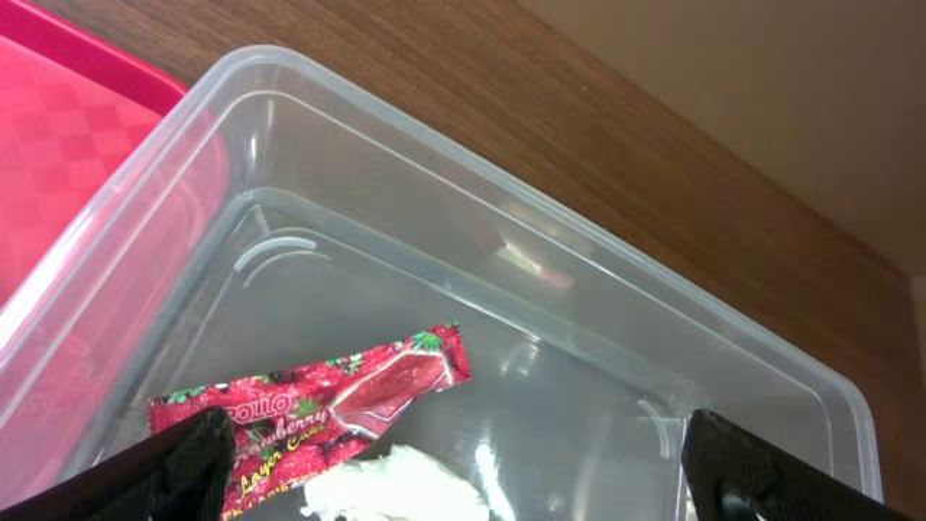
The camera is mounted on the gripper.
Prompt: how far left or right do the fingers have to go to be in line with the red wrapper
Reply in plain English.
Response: The off-center distance of the red wrapper from the gripper centerline is 6.0 cm to the left.

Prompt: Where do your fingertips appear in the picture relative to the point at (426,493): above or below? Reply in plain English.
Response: The fingertips appear above the point at (426,493) in the picture.

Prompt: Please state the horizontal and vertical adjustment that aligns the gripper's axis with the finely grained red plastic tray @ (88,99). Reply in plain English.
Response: In the end effector's frame, pointing the fingers straight at the finely grained red plastic tray @ (88,99) calls for a shift of 16.5 cm to the left and 5.0 cm up.

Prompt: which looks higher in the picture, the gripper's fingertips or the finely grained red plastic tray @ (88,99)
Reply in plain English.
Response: The finely grained red plastic tray @ (88,99) is higher in the picture.

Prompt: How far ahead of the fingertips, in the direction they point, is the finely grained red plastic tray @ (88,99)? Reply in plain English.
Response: The remaining forward travel before the fingers are even with the finely grained red plastic tray @ (88,99) is 14.4 cm.

